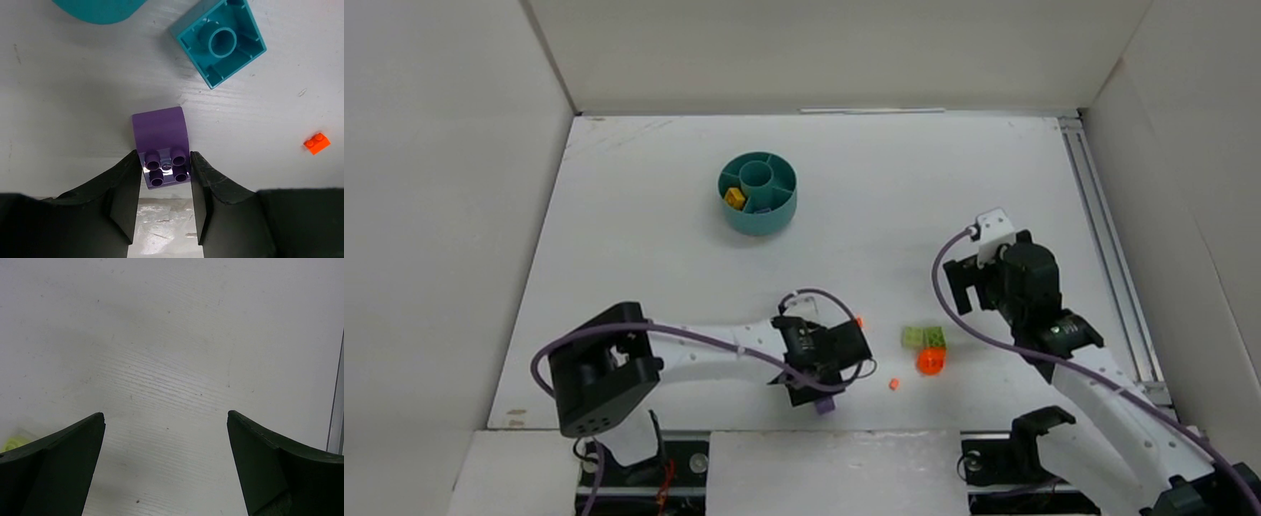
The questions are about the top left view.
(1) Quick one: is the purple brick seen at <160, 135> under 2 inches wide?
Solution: Yes.
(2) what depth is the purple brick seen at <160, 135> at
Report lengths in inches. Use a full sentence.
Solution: The range from the camera to the purple brick seen at <160, 135> is 5.0 inches.
